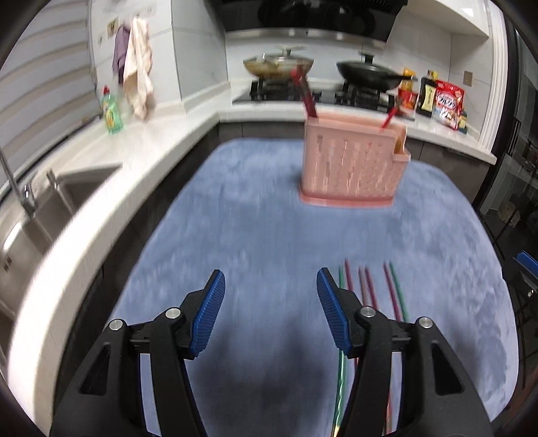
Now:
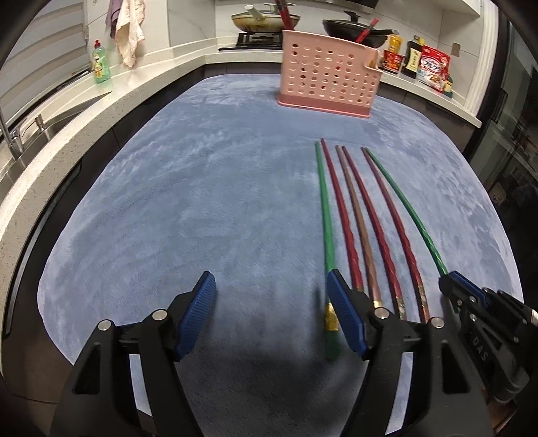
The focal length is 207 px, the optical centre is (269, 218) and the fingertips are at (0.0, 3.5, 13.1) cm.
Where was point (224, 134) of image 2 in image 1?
[248, 258]
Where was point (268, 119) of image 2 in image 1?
[291, 230]
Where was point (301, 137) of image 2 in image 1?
[325, 259]
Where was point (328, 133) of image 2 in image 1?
[351, 247]
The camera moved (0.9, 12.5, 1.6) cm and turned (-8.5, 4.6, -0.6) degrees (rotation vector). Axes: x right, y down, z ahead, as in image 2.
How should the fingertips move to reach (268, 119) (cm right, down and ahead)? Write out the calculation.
In image 1: (291, 230)
Lens distortion: too large to triangulate
Estimated depth ≈ 29.3 cm
Right of the camera ≈ -0.2 cm
Down from the camera ≈ -15.1 cm
From the fingertips = (right, down, depth) - fingertips = (-0.2, -15.1, 29.3) - (0.0, 3.5, 13.1) = (-0.2, -18.6, 16.2) cm
Between the fingers? no
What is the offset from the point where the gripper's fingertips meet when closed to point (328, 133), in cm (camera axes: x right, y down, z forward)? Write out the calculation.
In image 1: (351, 247)
Lens distortion: too large to triangulate
Estimated depth ≈ 27.8 cm
Right of the camera ≈ 8.6 cm
Down from the camera ≈ -12.4 cm
From the fingertips = (right, down, depth) - fingertips = (8.6, -12.4, 27.8) - (0.0, 3.5, 13.1) = (8.6, -15.9, 14.7) cm
Between the fingers? no
